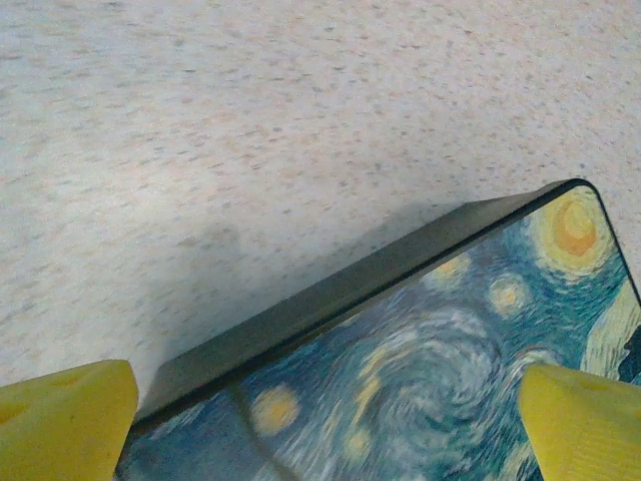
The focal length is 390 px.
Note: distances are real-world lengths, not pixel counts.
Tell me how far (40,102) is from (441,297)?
0.22 meters

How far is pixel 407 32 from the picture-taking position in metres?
0.26

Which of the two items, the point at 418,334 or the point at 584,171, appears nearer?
the point at 418,334

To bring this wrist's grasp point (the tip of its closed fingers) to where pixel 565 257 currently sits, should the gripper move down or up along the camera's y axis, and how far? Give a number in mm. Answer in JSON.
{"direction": "up", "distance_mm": 26}

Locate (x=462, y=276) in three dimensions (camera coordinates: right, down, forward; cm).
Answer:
(6.1, 1.6, 16.9)

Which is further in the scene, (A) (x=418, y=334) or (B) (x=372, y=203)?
(B) (x=372, y=203)

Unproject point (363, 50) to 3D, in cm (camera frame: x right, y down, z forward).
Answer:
(2.8, -12.2, 25.1)

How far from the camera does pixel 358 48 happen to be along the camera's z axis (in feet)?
0.82

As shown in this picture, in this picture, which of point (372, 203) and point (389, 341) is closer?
point (389, 341)

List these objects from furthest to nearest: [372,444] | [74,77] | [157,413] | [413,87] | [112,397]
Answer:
[413,87] > [74,77] > [372,444] > [157,413] > [112,397]

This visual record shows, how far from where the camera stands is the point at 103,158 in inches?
8.29

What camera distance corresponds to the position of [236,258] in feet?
0.75

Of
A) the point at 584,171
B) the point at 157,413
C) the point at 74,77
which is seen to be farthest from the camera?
the point at 584,171

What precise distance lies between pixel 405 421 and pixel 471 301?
0.191 ft

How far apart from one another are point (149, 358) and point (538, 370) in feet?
0.64

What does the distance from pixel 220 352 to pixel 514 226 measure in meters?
0.15

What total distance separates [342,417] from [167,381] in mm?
84

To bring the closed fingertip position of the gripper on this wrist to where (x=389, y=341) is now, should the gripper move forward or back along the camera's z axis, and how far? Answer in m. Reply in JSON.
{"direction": "forward", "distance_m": 0.067}

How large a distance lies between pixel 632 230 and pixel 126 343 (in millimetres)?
374

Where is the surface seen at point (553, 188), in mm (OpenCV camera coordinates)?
(112, -25, 186)

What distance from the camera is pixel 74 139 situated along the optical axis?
207mm

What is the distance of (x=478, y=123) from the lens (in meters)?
0.27

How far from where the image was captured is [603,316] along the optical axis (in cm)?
18.9

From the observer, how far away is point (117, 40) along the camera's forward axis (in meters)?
0.21

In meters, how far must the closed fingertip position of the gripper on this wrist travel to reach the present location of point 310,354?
0.06

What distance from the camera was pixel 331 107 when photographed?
245mm

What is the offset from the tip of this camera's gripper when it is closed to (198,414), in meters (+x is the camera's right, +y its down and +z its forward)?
(-0.045, 0.029, 0.047)
